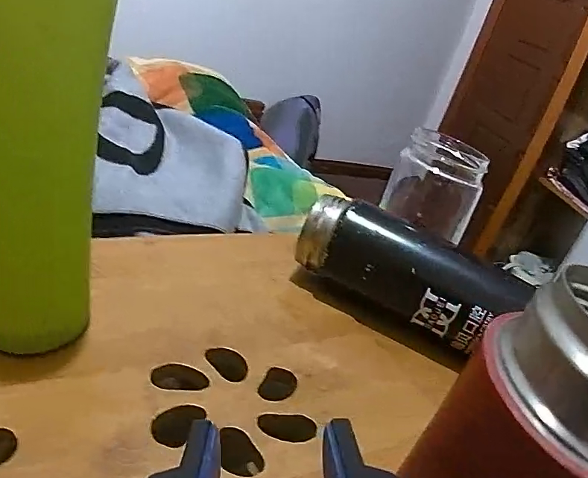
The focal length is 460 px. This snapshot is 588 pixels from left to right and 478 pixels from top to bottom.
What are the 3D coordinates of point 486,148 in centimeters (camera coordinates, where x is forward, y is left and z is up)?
(225.5, -101.0, 51.0)

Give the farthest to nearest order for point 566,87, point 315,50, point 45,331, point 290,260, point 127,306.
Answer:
point 315,50, point 566,87, point 290,260, point 127,306, point 45,331

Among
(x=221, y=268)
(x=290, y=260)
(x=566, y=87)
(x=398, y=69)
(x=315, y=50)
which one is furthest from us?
(x=398, y=69)

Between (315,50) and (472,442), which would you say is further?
(315,50)

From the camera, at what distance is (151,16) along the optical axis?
4.971ft

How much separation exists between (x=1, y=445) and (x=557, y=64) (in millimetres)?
2420

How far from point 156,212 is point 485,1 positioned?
2.514 m

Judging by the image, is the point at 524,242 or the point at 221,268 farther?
the point at 524,242

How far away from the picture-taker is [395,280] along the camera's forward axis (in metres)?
0.273

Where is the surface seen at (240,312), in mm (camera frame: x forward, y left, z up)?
(262, 31, -43)

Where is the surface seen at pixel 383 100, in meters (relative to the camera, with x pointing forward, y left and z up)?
(2.310, -0.466, 0.738)

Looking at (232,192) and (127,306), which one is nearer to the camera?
(127,306)

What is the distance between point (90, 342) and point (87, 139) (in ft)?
0.327

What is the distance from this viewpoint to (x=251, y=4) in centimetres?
167.7

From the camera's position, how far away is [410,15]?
2.061 m

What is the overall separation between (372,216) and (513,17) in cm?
240.4

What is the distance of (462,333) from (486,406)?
0.637 feet

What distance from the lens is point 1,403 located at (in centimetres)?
15.6

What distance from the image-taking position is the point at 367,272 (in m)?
0.278

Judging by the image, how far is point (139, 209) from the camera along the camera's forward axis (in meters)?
0.404

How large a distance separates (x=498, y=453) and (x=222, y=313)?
195 millimetres

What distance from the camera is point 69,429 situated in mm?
158

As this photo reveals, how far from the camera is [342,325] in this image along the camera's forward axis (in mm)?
280
